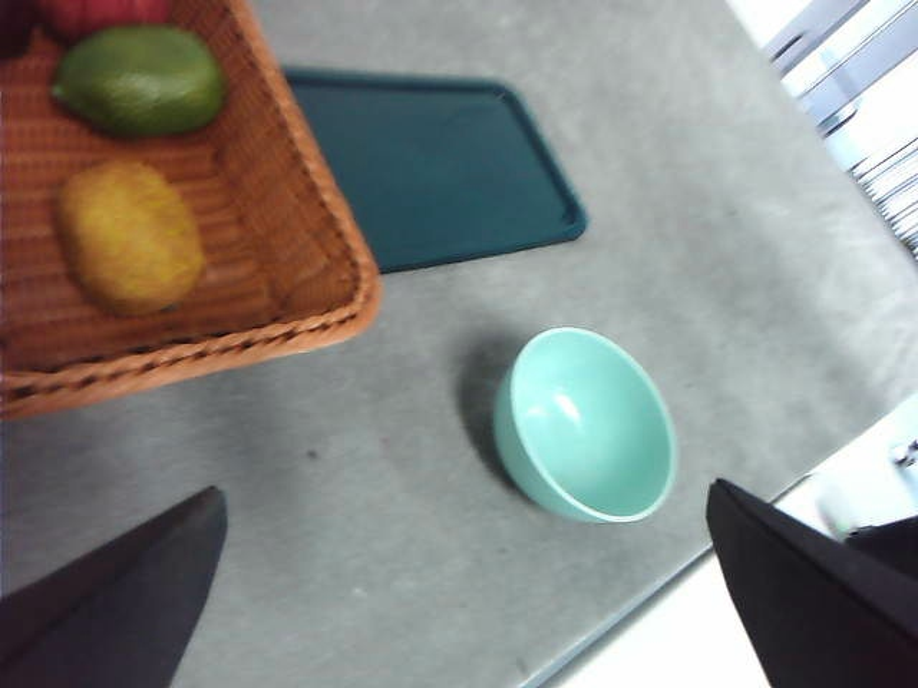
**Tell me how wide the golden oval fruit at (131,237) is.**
approx. 5.8 cm

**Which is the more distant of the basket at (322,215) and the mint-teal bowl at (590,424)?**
the mint-teal bowl

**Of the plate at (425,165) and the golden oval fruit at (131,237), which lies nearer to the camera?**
the golden oval fruit

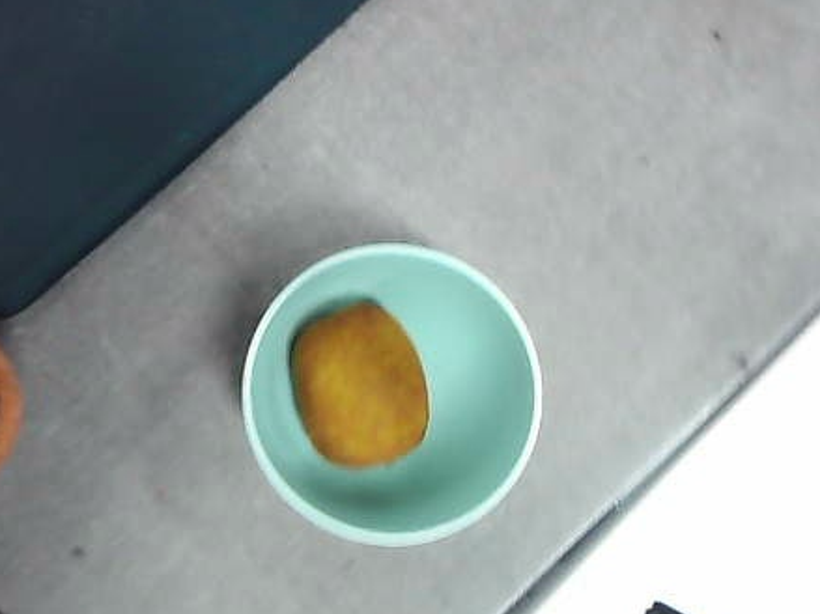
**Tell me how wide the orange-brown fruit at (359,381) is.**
approx. 5.5 cm

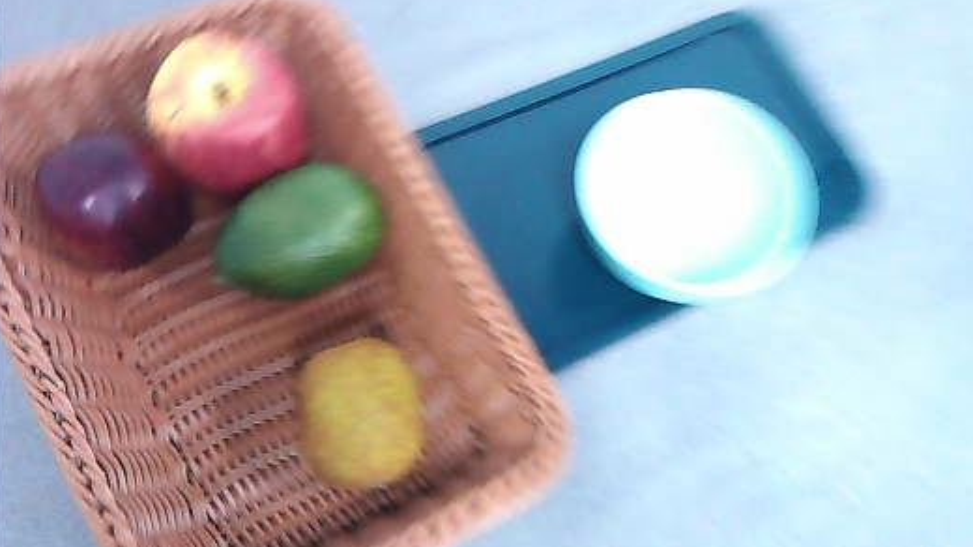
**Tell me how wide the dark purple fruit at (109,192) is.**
approx. 5.3 cm

